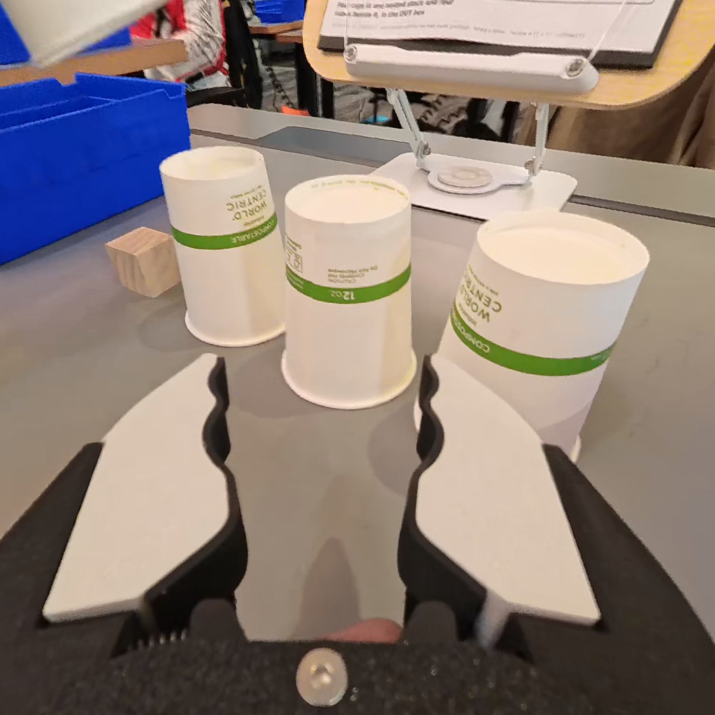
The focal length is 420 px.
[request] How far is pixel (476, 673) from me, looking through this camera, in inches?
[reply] 1.9
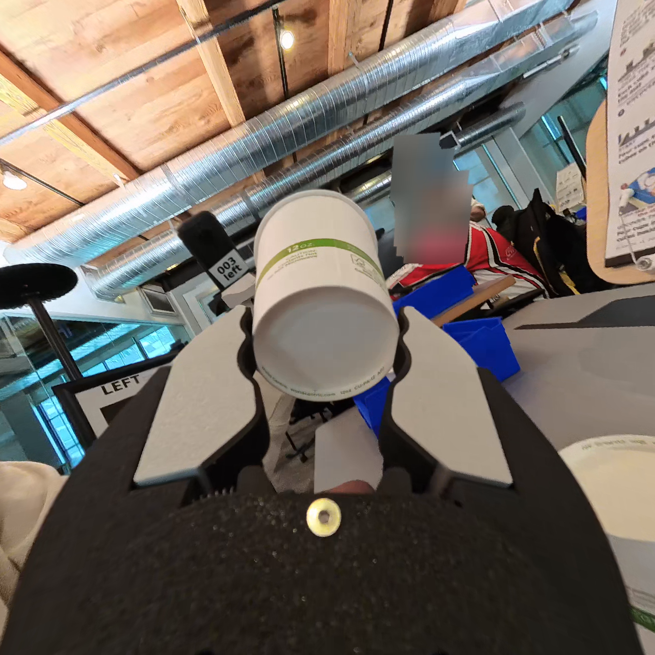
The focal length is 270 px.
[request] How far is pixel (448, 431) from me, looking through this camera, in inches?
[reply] 2.7
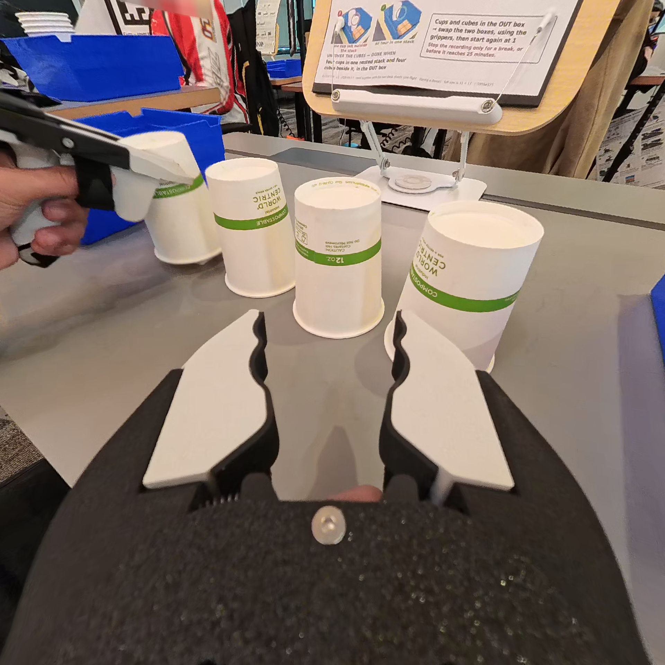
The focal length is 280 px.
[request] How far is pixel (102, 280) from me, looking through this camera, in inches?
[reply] 12.5
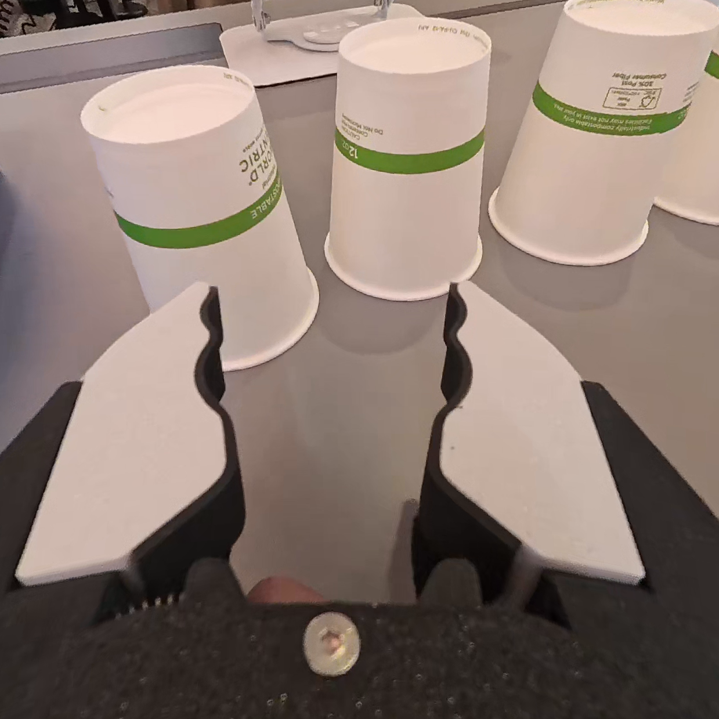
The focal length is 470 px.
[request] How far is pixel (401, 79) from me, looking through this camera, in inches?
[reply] 6.6
